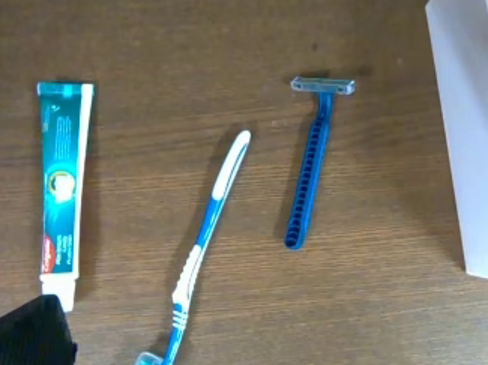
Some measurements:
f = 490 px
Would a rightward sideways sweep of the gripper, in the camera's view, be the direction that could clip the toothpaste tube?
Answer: No
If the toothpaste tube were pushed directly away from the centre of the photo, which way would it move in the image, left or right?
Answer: Left
